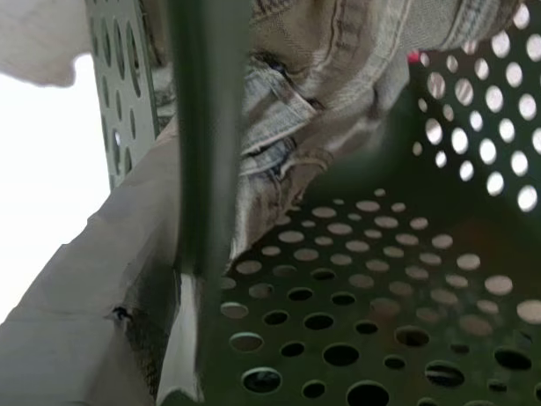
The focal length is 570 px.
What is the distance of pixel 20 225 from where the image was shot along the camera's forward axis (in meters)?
0.488

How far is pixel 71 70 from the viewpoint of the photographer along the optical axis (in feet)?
1.518

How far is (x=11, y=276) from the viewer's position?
1.635ft

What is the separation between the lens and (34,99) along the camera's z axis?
46.1cm

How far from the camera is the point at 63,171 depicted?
1.596 feet

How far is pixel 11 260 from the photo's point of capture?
19.49 inches

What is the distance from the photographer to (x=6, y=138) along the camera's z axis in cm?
46.4

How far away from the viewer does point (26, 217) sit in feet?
1.599
